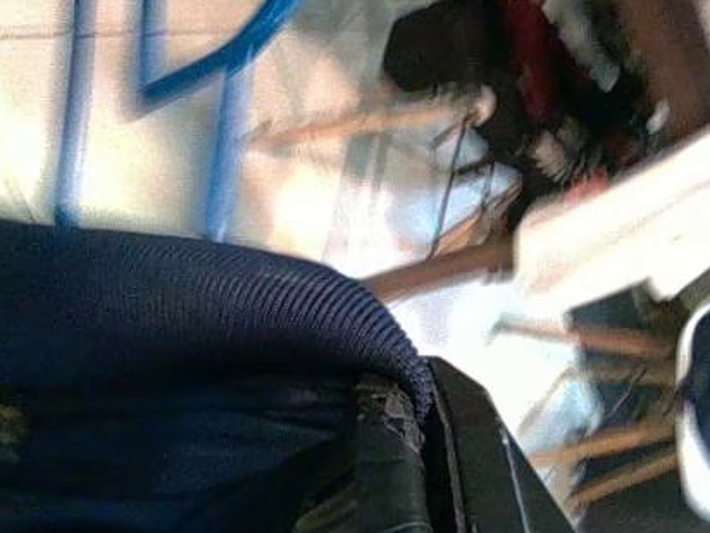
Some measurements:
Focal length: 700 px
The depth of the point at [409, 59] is 95 cm.
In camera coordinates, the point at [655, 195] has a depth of 77 cm.
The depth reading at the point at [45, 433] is 11 cm.
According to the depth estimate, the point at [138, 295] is 10 cm from the camera.
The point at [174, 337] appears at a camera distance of 10 cm.
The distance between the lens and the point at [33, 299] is 11 cm.
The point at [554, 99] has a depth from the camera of 94 cm.
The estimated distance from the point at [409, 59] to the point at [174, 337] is 90 cm.
